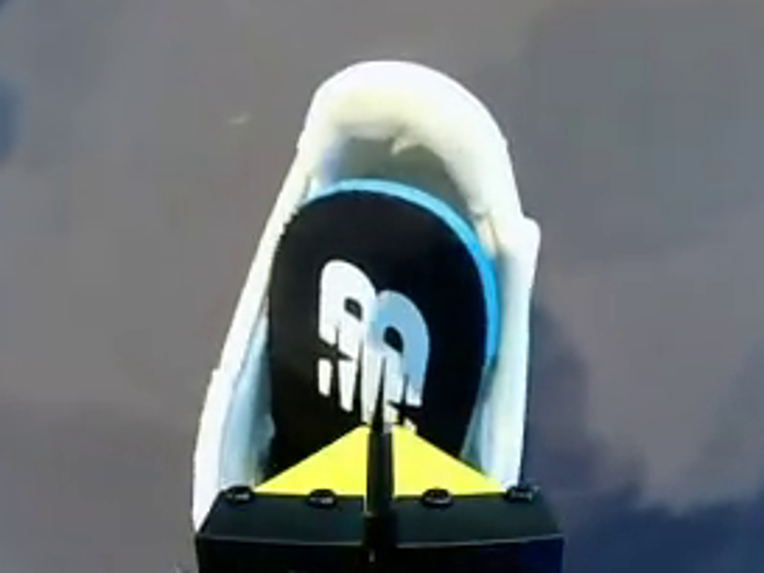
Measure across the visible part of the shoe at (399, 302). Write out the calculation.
True size ≈ 6.9 cm
Edge pixels: (243, 290), (528, 312)
Apparent size = √((528 - 243)² + (312 - 290)²) = 286 px
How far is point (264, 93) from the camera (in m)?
0.254
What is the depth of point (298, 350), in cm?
13.5
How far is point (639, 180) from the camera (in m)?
0.234
